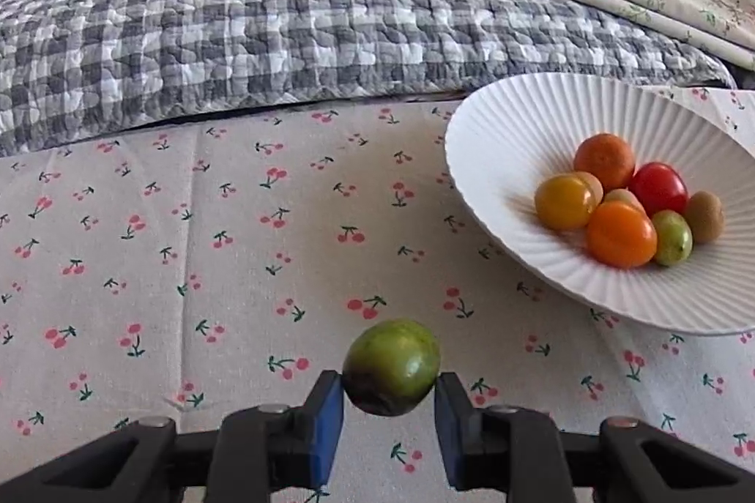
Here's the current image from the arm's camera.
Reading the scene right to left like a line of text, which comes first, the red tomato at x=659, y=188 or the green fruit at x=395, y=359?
the red tomato
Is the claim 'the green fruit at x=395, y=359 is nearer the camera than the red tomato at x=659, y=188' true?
yes
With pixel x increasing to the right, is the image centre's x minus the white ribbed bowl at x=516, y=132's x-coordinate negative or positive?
negative
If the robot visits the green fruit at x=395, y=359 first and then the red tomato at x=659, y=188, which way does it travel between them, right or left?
right
